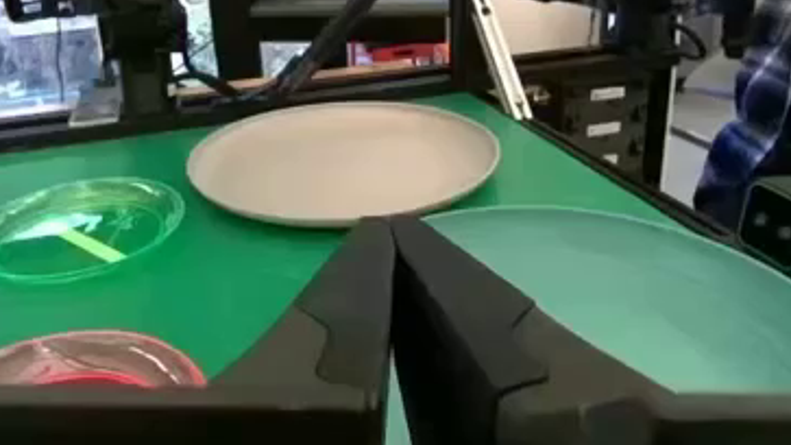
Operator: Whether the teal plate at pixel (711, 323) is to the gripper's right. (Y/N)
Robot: Y
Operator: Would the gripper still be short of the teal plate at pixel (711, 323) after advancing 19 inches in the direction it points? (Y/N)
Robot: N
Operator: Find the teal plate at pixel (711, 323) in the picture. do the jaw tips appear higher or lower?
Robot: higher
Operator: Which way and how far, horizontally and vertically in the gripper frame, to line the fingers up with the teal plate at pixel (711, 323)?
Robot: right: 7.8 inches, then down: 6.7 inches
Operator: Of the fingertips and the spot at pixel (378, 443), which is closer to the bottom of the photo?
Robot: the spot at pixel (378, 443)
